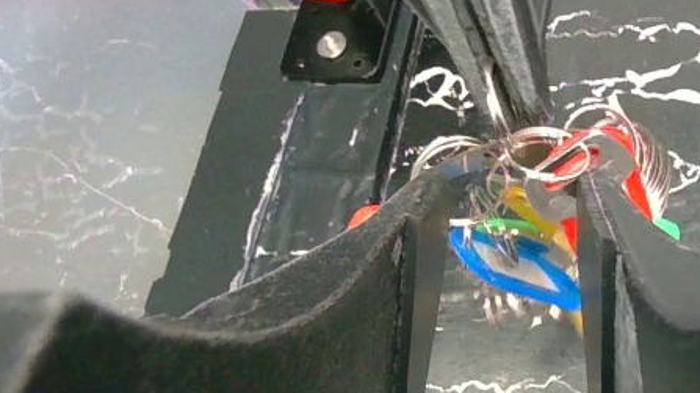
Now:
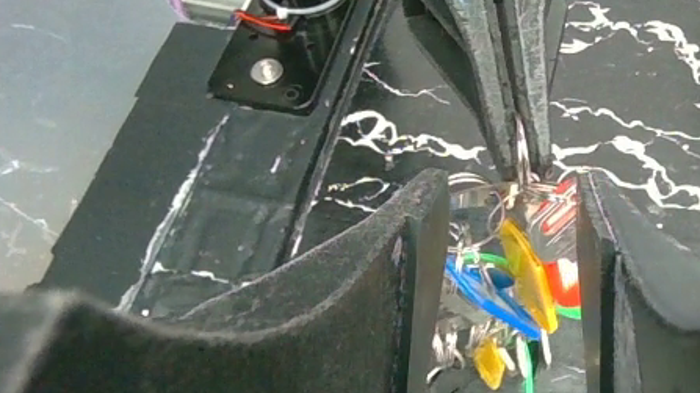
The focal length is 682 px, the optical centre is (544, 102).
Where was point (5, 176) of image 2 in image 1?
[123, 182]
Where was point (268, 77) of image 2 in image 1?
[334, 50]
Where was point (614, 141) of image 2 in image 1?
[699, 58]
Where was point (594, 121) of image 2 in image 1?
[674, 39]
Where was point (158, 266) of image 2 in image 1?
[260, 251]
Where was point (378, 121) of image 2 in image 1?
[445, 77]
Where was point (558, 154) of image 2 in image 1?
[637, 82]
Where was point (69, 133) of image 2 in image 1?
[169, 135]
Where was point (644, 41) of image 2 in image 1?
out of view
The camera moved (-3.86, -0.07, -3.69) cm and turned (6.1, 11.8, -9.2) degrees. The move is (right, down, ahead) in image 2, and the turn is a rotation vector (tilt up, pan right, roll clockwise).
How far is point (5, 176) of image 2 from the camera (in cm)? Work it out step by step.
In image 1: (123, 182)
Lens distortion: too large to triangulate
Depth by eye ≈ 39.1 cm
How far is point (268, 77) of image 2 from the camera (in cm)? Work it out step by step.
In image 1: (334, 50)
Lens distortion: small
Without the rotation = (334, 50) rotated by (-6.1, -11.8, 9.2) degrees = (176, 74)
Disparity in x = 176 - 268 = -92 px
Pixels from centre = 176 - 544 = -368 px
Depth = (focal length · move right - pixels from centre · move ahead) / disparity = (682 · (-3.86) - (-368) · (-3.69)) / (-92) = (-2632.52 - 1357.92) / (-92) = -3990.44 / (-92) = 43.4 cm
